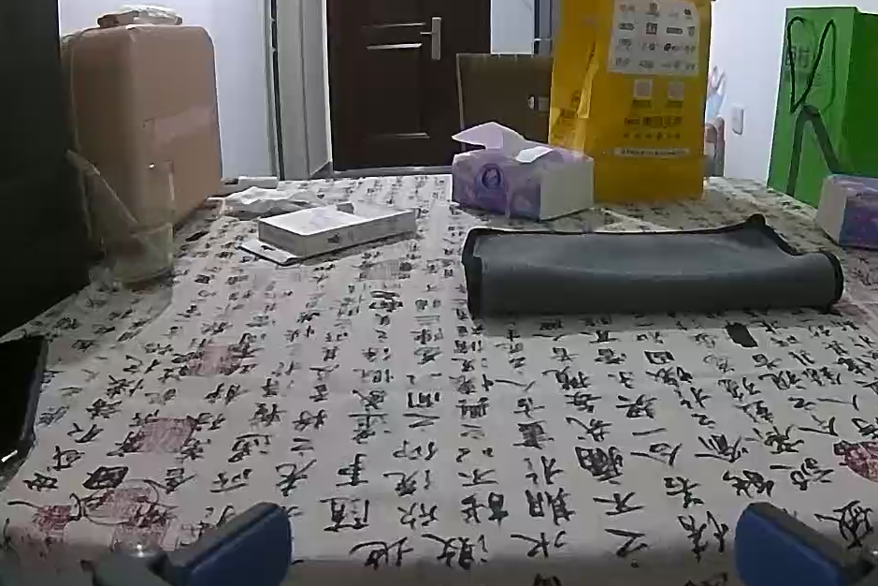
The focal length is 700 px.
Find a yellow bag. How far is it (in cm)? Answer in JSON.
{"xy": [637, 75], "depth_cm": 76.3}
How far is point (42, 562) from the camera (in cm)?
25.7
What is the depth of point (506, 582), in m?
0.27
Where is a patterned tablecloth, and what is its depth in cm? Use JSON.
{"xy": [426, 426], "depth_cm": 35.9}
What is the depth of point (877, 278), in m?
0.59
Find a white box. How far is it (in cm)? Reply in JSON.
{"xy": [338, 229], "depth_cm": 63.7}
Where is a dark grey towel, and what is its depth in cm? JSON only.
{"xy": [651, 274], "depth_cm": 50.0}
